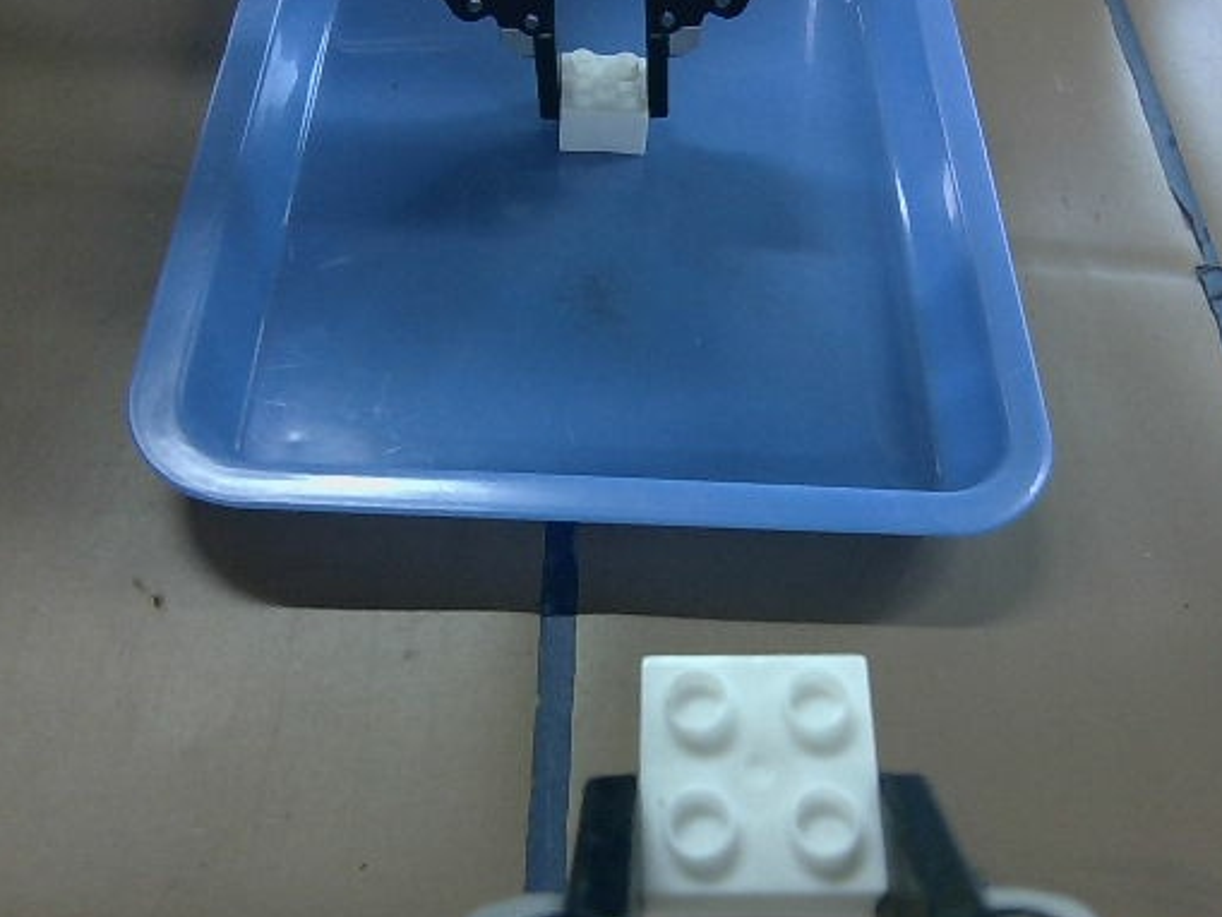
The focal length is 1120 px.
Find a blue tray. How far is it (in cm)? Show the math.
Position in the image: (747, 325)
Endpoints: (193, 176), (995, 205)
Span in pixels = sqrt((995 - 193)**2 + (205 - 176)**2) = 803 px
True span ~ 25.9 cm
Distance = focal length * true span / span in pixels = 1120 * 25.9 / 803 = 36.1 cm
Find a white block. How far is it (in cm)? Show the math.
Position in the image: (757, 757)
Endpoints: (639, 788), (877, 788)
Span in pixels = 877 - 639 = 238 px
True span ~ 3.1 cm
Distance = focal length * true span / span in pixels = 1120 * 3.1 / 238 = 14.6 cm
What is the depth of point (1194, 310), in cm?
41.4
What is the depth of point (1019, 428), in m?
0.333
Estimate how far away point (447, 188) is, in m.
0.398
